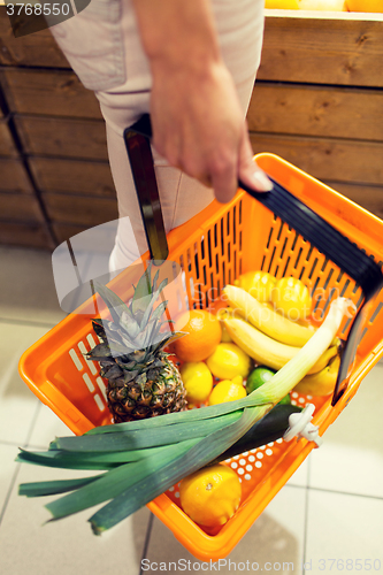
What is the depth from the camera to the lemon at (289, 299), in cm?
75.9
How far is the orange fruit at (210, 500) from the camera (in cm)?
54.6
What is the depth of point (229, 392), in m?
0.696
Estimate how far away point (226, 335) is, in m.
0.788
